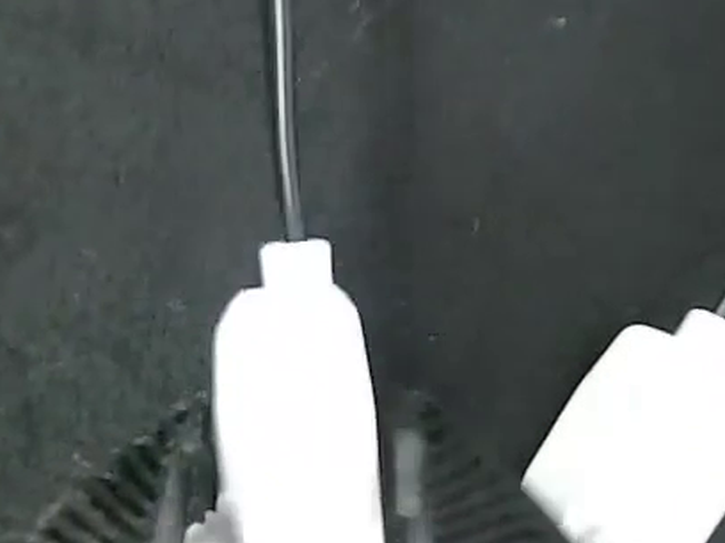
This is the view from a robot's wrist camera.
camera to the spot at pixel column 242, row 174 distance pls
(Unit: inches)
5.9 inches.
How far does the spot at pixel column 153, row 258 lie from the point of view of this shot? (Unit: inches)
5.9 inches.
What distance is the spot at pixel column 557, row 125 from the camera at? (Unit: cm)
15.8 centimetres.
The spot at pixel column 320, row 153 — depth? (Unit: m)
0.152 metres.
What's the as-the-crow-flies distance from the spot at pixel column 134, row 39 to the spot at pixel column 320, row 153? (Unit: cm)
3.9 centimetres.
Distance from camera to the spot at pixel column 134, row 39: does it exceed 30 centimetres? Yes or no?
No.
